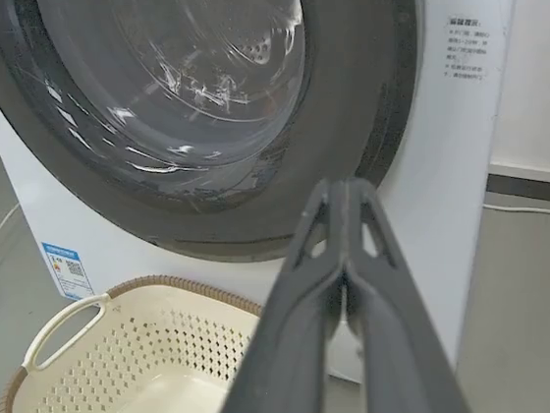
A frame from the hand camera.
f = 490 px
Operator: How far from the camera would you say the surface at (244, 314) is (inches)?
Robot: About 23.5 inches.
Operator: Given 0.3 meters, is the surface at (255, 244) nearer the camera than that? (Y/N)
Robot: N.
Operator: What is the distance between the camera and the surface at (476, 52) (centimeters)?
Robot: About 33.4 centimeters.
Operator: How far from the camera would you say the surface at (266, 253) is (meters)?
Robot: About 0.493 meters.
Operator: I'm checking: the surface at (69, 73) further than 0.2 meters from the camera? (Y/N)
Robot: Y.
